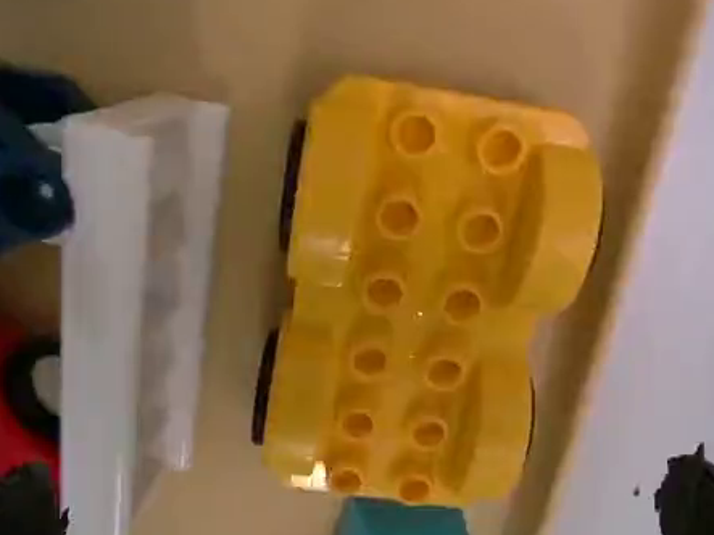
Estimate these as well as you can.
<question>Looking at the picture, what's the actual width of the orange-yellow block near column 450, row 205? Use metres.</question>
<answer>About 0.05 metres</answer>
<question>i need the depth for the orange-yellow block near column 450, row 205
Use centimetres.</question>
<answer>About 12 centimetres</answer>
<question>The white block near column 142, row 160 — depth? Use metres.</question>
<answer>About 0.11 metres</answer>
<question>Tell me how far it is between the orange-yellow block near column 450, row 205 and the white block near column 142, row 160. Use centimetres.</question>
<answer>About 6 centimetres</answer>
